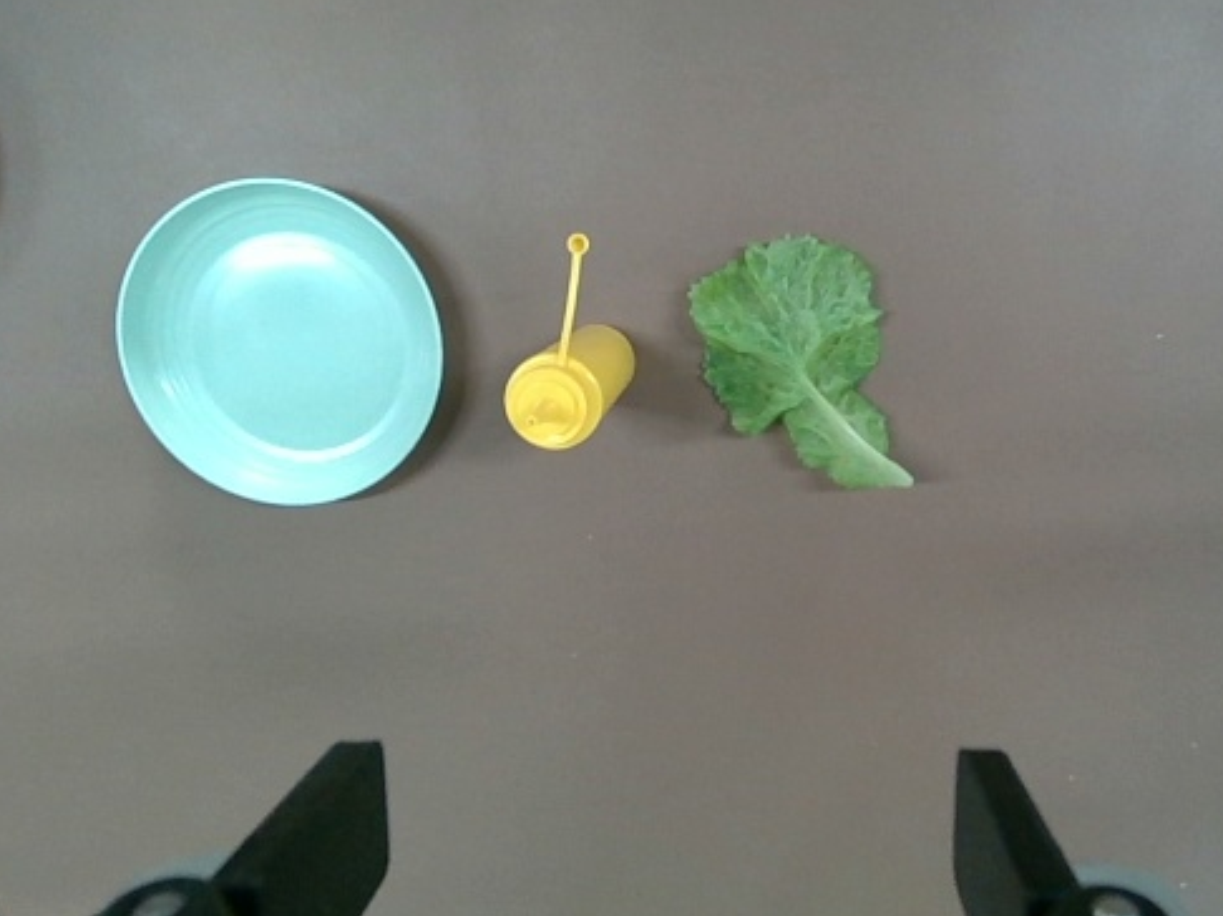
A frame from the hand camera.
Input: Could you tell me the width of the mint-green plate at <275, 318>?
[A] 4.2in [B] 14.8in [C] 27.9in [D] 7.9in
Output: D
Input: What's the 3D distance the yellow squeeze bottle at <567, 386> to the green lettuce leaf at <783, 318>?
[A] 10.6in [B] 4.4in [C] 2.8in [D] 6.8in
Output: D
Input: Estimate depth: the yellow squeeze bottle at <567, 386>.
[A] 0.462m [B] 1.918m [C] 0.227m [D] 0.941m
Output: A
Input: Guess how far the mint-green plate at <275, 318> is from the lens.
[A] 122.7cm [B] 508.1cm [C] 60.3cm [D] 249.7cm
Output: C
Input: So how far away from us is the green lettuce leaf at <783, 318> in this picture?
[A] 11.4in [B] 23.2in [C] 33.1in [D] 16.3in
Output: B
